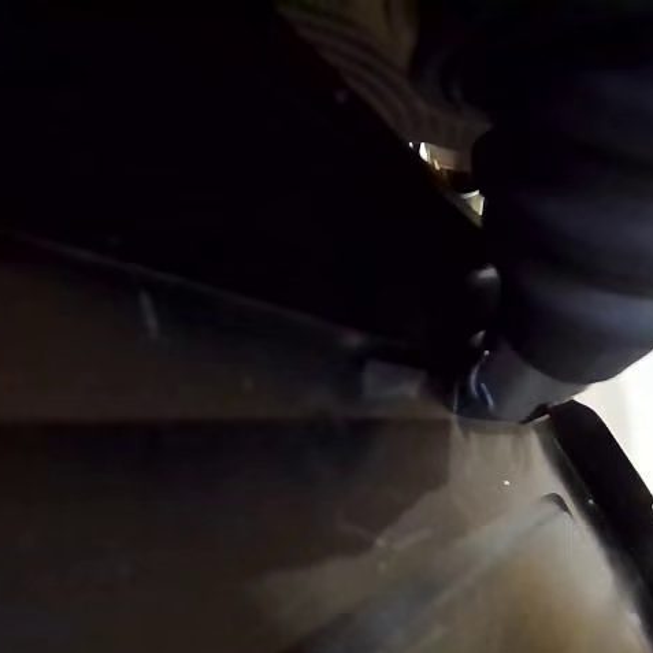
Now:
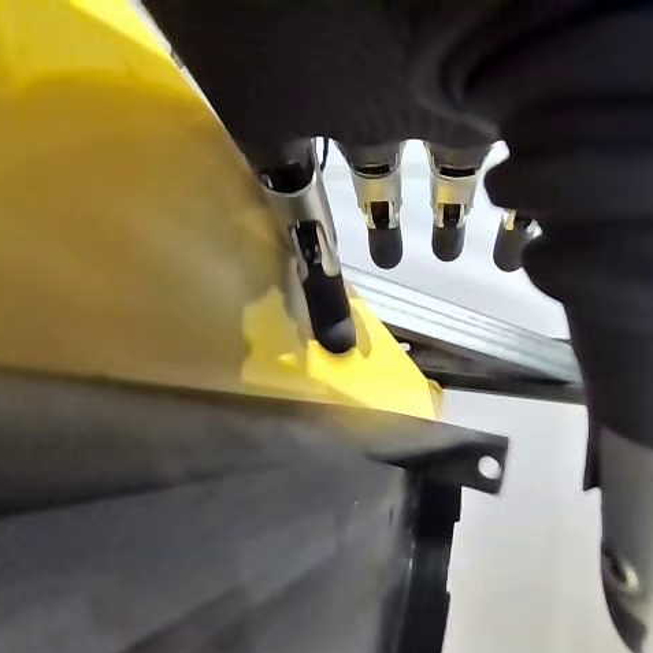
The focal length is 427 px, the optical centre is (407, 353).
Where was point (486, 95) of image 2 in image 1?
on the gripper
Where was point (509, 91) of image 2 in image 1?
on the gripper
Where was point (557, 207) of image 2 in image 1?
on the gripper
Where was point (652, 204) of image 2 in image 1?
on the gripper
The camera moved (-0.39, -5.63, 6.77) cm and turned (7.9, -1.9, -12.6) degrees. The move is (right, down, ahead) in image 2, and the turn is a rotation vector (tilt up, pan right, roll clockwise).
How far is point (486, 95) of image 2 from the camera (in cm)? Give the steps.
Match in image 1: it moves with the camera, so can't triangulate
Estimated depth: about 5.8 cm
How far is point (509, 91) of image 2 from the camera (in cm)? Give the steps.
Match in image 1: it moves with the camera, so can't triangulate
Estimated depth: about 5.5 cm
